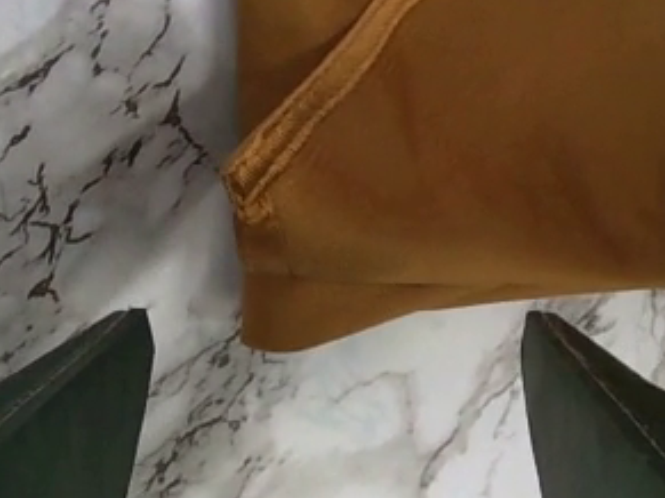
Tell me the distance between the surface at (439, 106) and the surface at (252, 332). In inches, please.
2.7 in
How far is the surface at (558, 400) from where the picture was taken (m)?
Its depth is about 0.123 m.
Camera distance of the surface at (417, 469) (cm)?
24.3 cm or so.
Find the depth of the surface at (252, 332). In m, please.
About 0.188 m from the camera.
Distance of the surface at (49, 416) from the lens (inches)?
Approximately 4.2 in.
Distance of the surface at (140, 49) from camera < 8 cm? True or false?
False.
